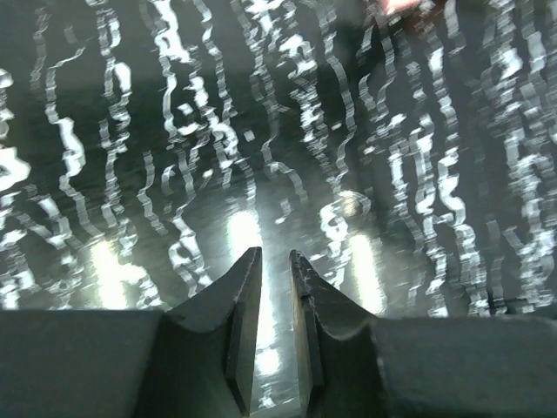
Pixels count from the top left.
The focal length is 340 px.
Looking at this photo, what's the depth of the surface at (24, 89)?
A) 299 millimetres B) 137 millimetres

A

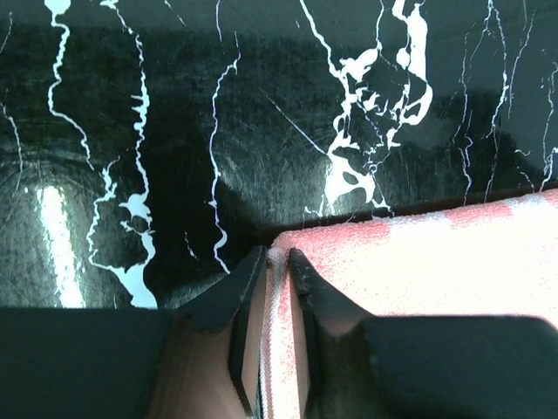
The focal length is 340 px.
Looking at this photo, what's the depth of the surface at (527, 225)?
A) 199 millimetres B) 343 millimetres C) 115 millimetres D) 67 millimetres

A

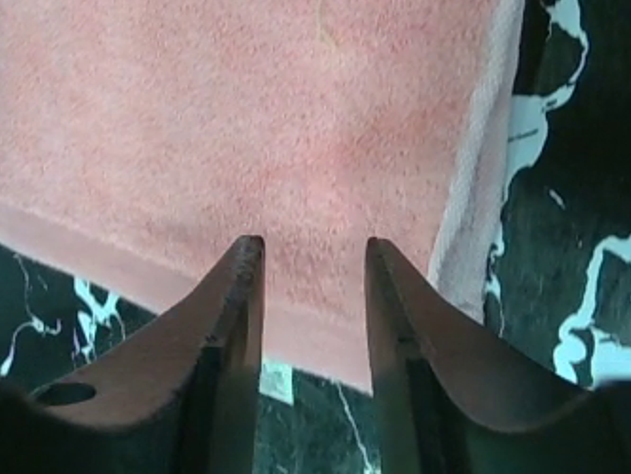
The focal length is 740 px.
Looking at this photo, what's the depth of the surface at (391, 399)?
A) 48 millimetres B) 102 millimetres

B

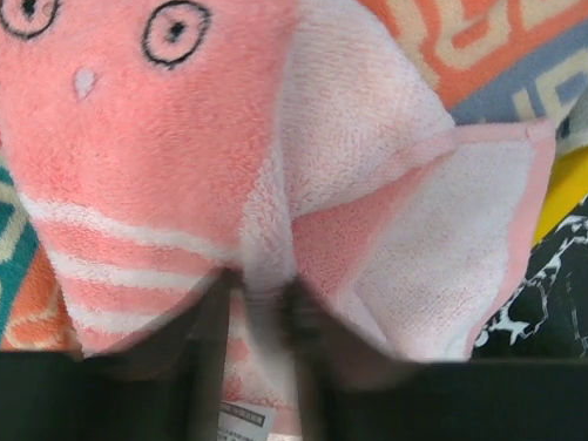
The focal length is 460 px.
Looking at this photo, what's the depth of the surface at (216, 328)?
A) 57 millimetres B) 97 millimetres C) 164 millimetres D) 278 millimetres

B

